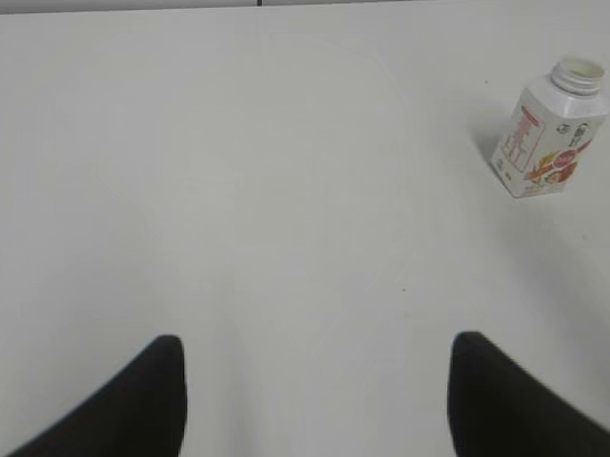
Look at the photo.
Q1. From this vantage point, how far off is the bottle at (x=551, y=130)?
A1. 411 mm

Q2. From this vantage point, how far off is the point at (x=438, y=119)?
A2. 543 mm

Q3. From this vantage point, how far off is the point at (x=315, y=416)?
A3. 340 mm

